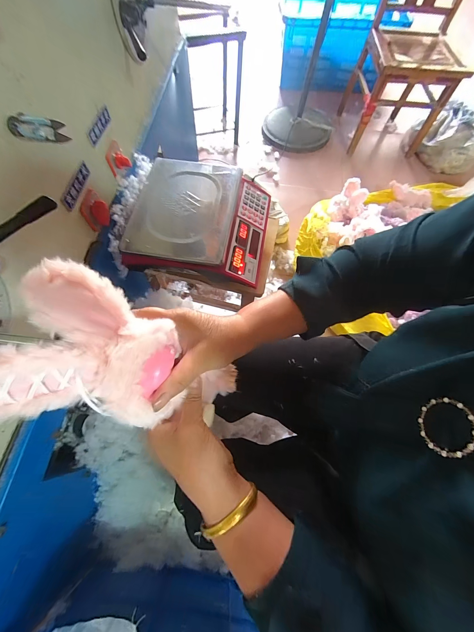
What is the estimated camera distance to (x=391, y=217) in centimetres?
119.3

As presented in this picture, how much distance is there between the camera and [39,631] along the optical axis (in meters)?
0.444

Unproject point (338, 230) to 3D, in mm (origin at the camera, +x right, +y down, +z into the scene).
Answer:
(443, -375, 1098)

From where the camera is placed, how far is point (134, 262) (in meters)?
0.560

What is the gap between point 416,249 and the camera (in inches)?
9.69

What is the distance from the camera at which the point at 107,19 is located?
0.482m

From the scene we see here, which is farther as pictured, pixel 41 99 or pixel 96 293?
pixel 41 99

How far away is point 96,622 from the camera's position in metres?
0.373

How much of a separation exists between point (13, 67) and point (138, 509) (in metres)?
0.851

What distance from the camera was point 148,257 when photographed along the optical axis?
1.768ft

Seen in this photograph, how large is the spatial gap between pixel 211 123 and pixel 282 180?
2.025 feet

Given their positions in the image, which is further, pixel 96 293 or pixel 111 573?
pixel 111 573

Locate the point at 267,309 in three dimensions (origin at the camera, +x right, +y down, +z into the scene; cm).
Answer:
(3.5, -0.7, 28.9)

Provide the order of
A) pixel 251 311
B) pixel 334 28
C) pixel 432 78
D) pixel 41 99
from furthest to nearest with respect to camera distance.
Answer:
pixel 334 28
pixel 432 78
pixel 41 99
pixel 251 311

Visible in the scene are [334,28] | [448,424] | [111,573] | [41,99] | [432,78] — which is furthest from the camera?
[334,28]

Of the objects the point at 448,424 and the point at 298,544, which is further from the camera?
the point at 298,544

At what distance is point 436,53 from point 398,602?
6.558ft

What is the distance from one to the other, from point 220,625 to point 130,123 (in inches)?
43.65

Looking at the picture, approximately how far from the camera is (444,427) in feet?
0.552

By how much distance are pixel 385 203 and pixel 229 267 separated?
114.5cm

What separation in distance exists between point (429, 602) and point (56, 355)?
289 mm

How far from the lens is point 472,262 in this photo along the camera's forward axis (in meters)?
0.184

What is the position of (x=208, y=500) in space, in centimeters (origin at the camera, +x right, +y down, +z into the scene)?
(-2.6, 16.8, 22.9)
